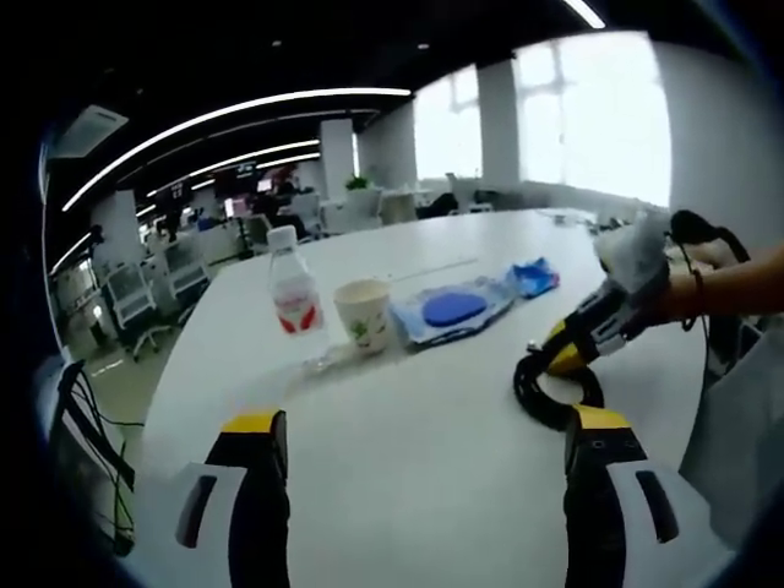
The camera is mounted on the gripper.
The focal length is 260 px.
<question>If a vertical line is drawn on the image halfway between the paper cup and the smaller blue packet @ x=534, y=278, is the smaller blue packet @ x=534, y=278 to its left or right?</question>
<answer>Right</answer>
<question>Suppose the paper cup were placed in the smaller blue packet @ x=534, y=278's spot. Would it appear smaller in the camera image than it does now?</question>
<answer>Yes</answer>
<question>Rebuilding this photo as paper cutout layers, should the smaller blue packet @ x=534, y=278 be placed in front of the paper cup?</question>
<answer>No</answer>
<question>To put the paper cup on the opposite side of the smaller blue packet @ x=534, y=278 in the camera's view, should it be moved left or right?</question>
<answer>Right</answer>
